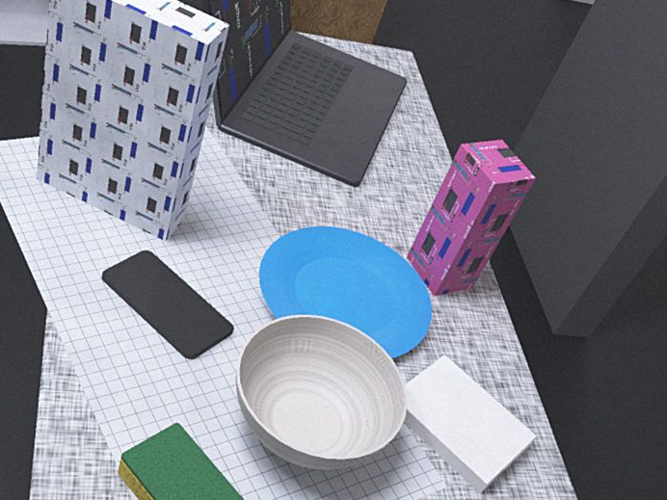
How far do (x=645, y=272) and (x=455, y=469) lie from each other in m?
1.994

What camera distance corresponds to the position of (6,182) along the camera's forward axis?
112.6 centimetres

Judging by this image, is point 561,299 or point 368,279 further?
point 561,299

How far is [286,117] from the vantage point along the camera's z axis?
4.527 ft

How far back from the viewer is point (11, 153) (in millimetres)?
1166

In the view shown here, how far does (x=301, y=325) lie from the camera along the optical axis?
1.009m

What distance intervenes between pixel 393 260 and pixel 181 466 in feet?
1.501

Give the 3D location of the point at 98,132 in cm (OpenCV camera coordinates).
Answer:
(-28.0, -14.0, 106.2)

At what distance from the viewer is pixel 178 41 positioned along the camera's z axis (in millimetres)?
949

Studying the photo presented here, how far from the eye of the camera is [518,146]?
9.084 feet

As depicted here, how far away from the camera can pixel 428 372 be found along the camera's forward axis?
1072 mm

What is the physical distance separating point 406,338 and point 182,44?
0.445 m

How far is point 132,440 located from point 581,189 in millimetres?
1771

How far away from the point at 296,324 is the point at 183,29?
0.343 metres

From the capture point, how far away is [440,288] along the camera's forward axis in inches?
47.04

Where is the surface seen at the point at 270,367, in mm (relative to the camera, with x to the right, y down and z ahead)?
(-71, 133, 1005)

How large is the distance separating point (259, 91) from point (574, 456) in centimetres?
129.1

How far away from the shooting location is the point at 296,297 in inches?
44.21

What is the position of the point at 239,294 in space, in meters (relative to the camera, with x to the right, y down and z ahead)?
(-0.117, 0.055, 1.104)
